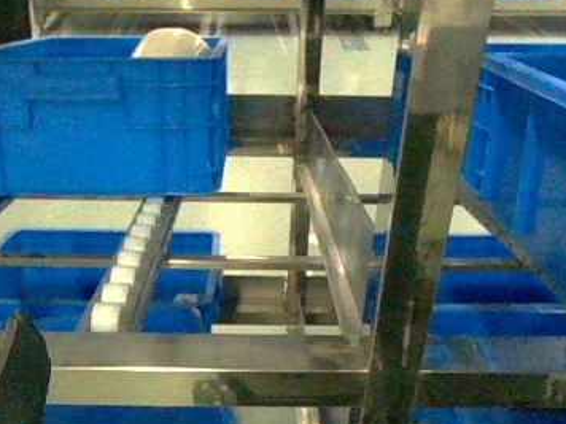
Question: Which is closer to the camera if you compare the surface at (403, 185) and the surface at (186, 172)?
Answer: surface at (403, 185)

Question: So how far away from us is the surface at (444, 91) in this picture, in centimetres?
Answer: 36.1

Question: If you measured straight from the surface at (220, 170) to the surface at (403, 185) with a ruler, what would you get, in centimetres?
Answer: 45.3

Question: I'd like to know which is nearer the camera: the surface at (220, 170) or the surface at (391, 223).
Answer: surface at (391, 223)

